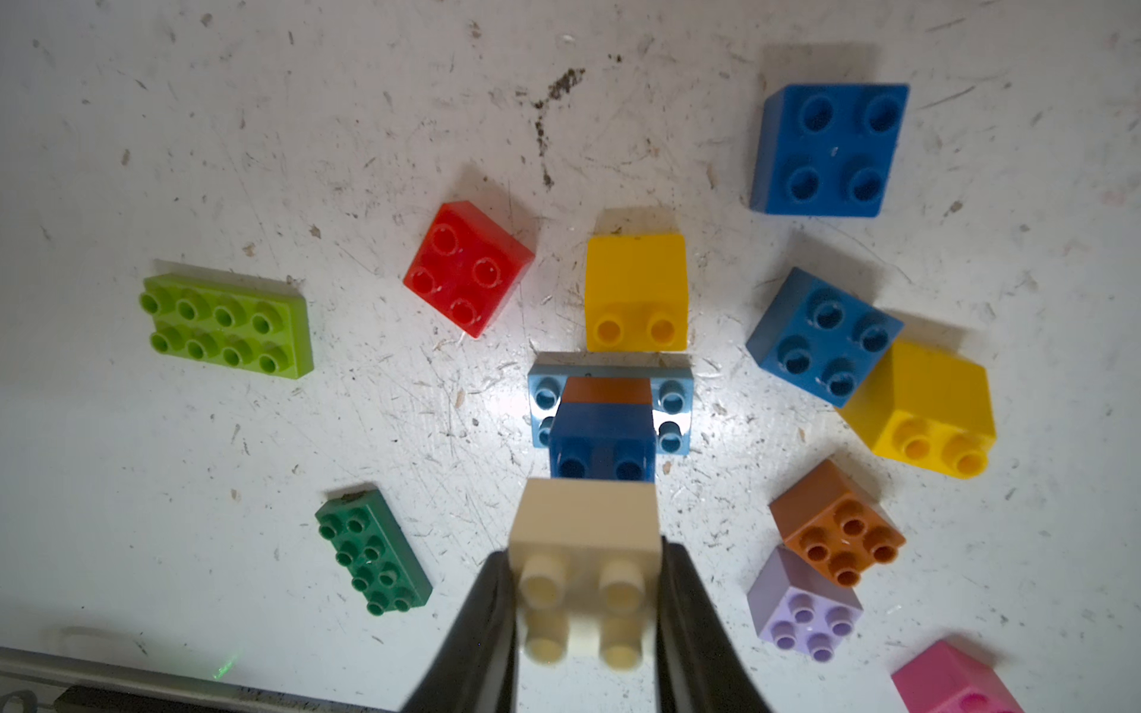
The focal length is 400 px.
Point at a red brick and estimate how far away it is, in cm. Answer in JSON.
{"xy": [467, 268], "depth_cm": 13.6}
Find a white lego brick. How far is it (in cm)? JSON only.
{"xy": [587, 530], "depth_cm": 7.8}
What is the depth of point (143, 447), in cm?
20.0
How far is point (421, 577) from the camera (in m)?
0.206
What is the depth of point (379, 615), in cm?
20.6
